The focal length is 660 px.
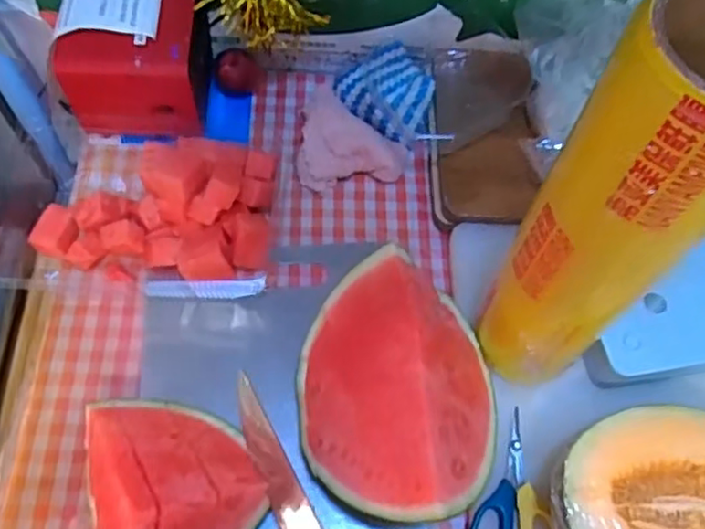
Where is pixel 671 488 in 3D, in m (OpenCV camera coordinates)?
(0.234, 0.164, 0.483)

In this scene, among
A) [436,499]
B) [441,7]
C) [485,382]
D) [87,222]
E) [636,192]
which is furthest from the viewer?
[441,7]

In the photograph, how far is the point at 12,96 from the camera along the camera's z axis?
70.9 centimetres

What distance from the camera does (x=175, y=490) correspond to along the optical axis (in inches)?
18.12

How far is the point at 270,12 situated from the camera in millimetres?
634

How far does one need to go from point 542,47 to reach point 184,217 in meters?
0.394

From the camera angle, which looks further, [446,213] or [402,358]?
[446,213]

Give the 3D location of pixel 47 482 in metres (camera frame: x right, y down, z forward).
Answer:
(-0.250, 0.179, 0.544)

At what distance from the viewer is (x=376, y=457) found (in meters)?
0.477

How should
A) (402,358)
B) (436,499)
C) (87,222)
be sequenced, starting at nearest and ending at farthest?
1. (436,499)
2. (402,358)
3. (87,222)

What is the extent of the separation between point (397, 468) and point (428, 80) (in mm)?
433

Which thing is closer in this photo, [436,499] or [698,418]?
[436,499]

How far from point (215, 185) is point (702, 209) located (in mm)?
404

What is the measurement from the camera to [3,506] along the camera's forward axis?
54.3 centimetres

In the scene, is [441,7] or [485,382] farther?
[441,7]

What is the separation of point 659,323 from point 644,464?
134 mm

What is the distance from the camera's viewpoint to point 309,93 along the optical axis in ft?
2.433

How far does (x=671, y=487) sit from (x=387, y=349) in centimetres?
23.1

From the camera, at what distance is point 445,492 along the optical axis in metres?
0.447

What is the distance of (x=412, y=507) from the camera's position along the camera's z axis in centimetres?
44.6

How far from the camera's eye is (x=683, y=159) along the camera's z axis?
11.40 inches

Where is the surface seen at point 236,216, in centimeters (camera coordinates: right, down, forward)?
(-10.8, -4.5, 61.7)

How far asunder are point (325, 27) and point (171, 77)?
173mm
